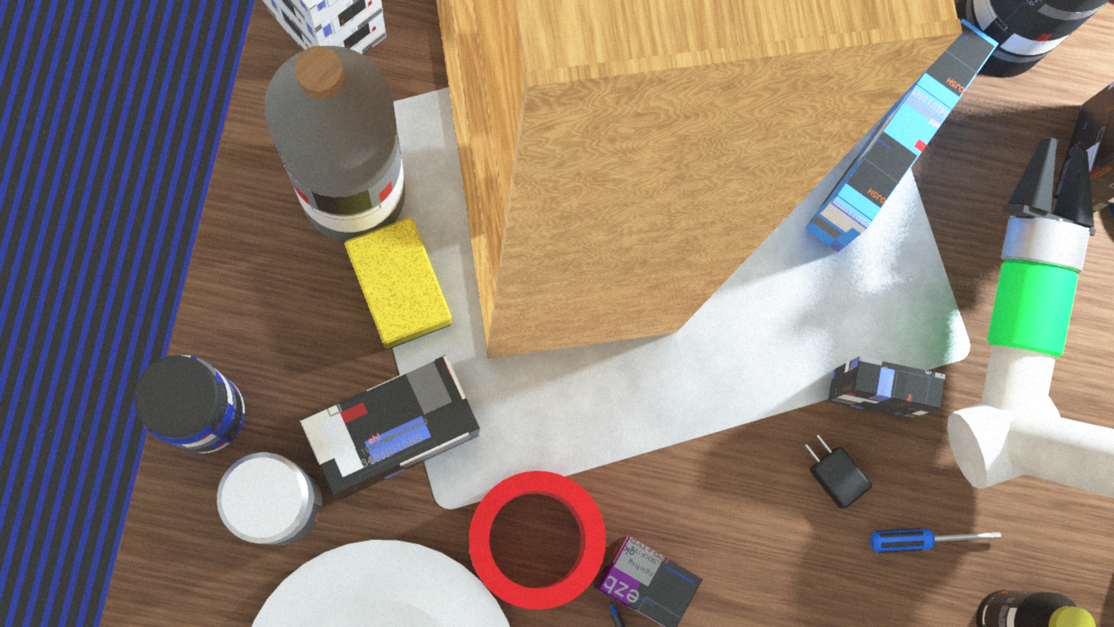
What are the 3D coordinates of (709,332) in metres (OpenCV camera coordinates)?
(0.129, 0.016, 1.226)

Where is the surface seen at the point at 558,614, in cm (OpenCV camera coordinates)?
(0.1, 24.4, 117.9)

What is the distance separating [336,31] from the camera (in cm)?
115.6

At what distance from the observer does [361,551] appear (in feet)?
3.82

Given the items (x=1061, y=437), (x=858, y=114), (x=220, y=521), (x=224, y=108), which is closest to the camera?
(x=858, y=114)

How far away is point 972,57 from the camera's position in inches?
46.73

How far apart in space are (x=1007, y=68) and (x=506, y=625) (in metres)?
0.64

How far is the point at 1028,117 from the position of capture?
1278 mm

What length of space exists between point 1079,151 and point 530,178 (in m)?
0.67

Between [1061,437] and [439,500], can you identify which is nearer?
[1061,437]

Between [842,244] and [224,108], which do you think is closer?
[842,244]

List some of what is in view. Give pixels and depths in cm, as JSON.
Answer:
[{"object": "jar", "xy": [189, 404], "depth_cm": 106.5}, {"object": "bottle", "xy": [338, 139], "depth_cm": 96.9}]

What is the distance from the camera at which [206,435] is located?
1.09 m

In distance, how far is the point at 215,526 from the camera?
3.845ft

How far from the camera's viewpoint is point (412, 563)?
1.17 m

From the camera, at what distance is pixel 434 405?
1.12 metres

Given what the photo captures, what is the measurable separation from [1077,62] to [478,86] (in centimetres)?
59.6

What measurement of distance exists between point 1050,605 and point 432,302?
1.741 ft
